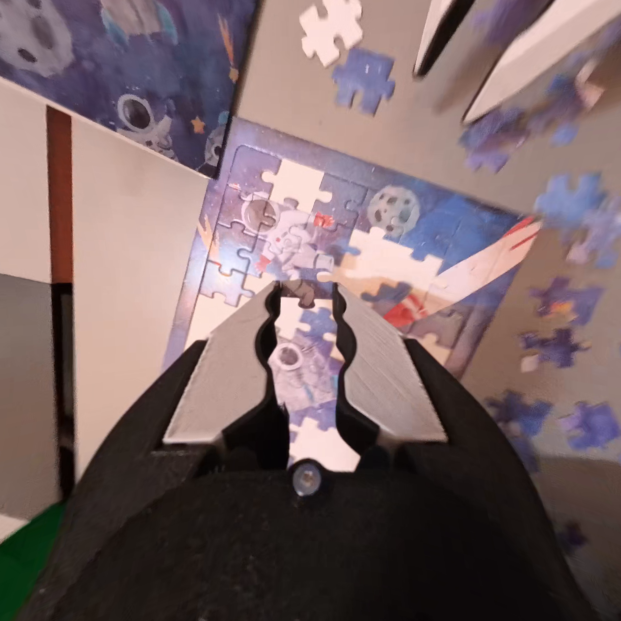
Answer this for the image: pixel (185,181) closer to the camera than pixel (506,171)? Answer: no
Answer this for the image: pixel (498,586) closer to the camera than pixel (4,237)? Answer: yes
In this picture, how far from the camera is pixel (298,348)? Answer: 7.7 in
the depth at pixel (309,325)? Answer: 7.6 in
